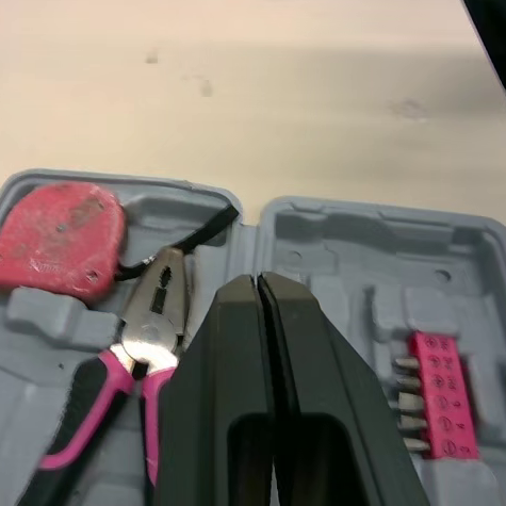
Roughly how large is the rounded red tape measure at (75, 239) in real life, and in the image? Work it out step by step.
True size ≈ 5.6 cm
Edge pixels: (1, 230), (121, 246)
Size in the image = √((121 - 1)² + (246 - 230)²) = 121 px
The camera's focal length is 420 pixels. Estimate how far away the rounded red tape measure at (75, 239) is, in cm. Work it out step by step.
Depth = focal length × true size / size in the image = 420 × 5.6 / 121 = 19.4 cm
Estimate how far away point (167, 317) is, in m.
0.174
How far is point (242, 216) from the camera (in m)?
0.201
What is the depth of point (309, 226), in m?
0.202
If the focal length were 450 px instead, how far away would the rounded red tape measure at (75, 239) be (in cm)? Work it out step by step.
Depth = focal length × true size / size in the image = 450 × 5.6 / 121 = 20.8 cm
